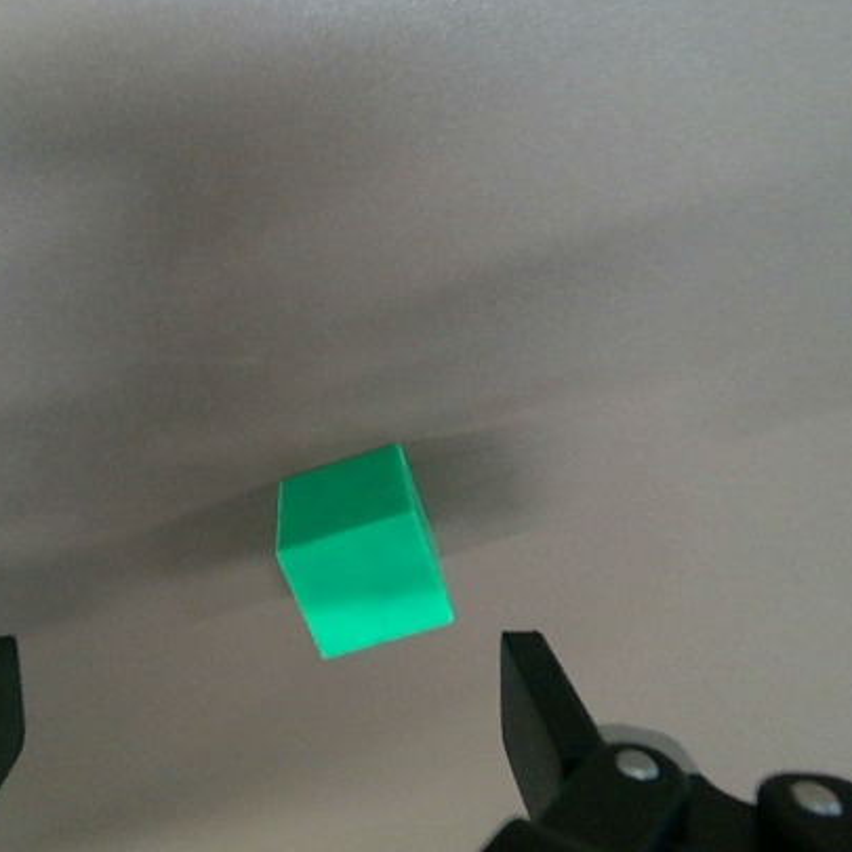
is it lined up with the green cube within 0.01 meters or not No
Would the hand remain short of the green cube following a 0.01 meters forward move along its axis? Yes
